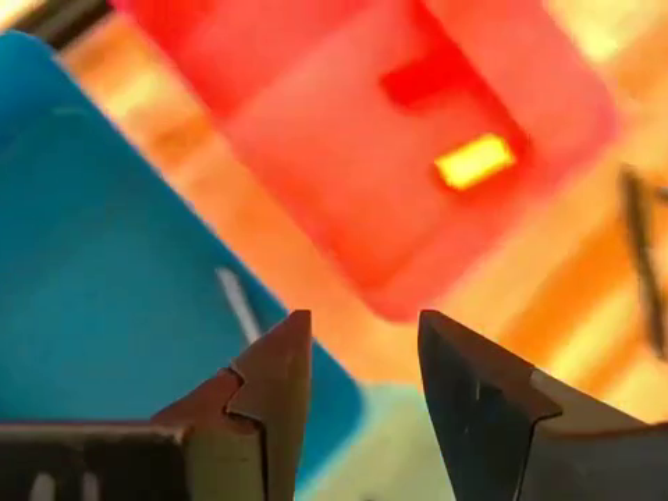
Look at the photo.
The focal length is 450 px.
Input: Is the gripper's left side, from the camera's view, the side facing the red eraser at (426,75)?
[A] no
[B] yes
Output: [A]
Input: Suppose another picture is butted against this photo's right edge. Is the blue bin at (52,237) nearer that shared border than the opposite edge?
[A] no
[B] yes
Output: [A]
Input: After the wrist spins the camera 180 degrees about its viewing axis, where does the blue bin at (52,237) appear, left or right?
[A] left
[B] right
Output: [B]
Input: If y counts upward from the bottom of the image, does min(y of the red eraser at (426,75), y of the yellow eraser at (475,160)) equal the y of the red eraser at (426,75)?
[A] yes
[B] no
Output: [B]
